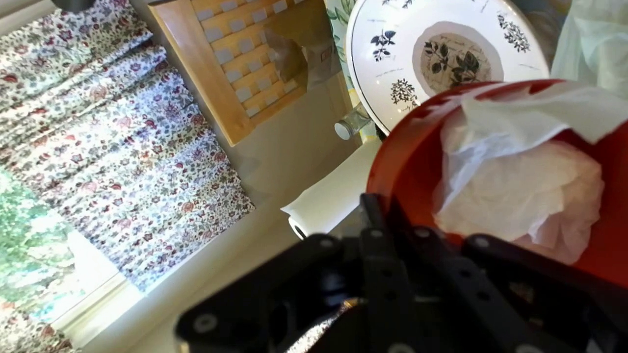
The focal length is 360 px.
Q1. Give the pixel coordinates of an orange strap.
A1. I don't see any orange strap in this image.

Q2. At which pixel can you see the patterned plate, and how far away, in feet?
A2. (382, 100), 2 feet

